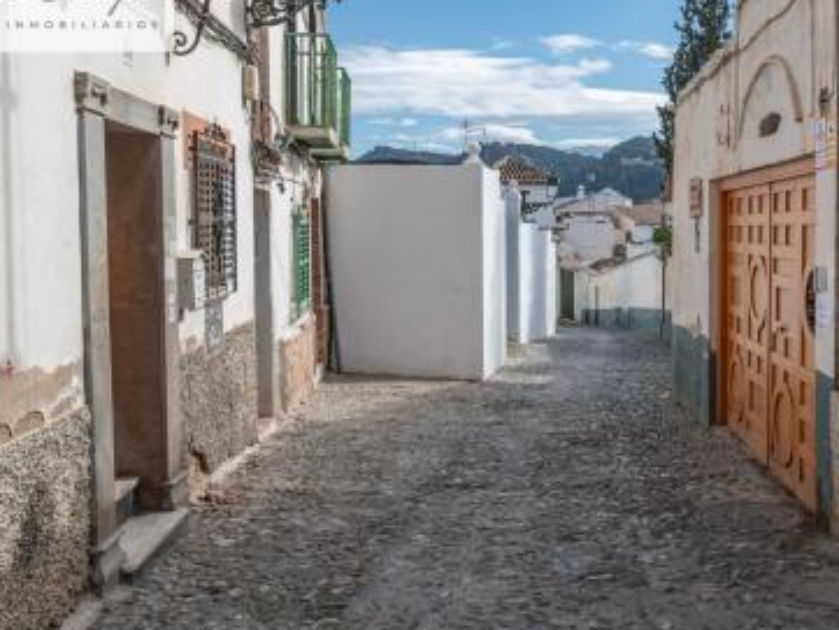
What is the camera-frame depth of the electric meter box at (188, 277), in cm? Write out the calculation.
Edge pixels: (190, 250), (191, 311)
Physical size across the line of sight ≈ 37.6 cm
Apparent size = √((191 - 190)² + (311 - 250)²) = 61 px
Focal length ≈ 980 px
Distance = focal length · physical size / apparent size = 980 · 37.6 / 61 = 604.1 cm
